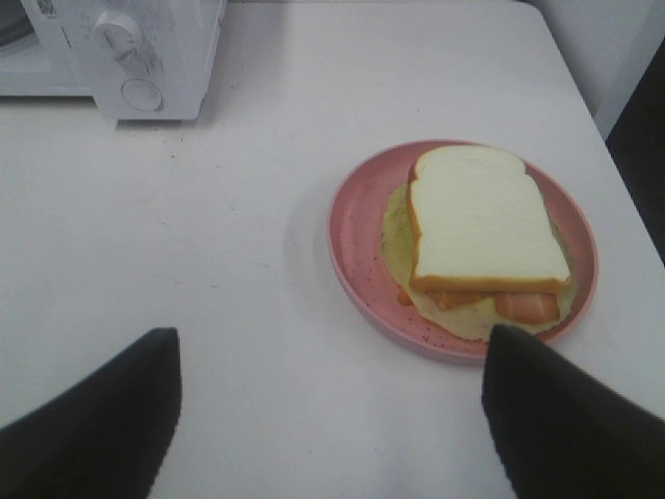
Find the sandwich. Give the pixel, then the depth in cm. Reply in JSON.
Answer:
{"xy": [482, 224], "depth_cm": 38.5}

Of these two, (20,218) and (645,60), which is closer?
(20,218)

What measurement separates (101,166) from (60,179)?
1.44 inches

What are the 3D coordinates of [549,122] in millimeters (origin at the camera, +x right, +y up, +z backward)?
(224, 110, -538)

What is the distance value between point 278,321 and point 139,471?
0.968 feet

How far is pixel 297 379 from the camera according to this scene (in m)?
0.362

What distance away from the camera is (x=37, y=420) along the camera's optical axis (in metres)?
0.079

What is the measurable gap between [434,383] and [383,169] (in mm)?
193

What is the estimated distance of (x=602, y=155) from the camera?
50.9 cm

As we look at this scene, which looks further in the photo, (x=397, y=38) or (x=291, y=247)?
(x=397, y=38)

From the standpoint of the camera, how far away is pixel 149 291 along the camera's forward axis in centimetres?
40.8

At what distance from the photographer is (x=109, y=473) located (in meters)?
0.084

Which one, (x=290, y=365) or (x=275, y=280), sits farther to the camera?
(x=275, y=280)

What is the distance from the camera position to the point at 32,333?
0.386 metres

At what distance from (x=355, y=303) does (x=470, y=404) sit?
10.3 cm

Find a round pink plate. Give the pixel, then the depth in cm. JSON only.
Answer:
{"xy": [356, 265], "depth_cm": 41.8}

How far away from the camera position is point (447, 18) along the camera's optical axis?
660 mm

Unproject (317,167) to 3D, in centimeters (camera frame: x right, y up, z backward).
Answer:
(-1.4, 5.9, -49.3)

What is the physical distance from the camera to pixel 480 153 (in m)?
0.433
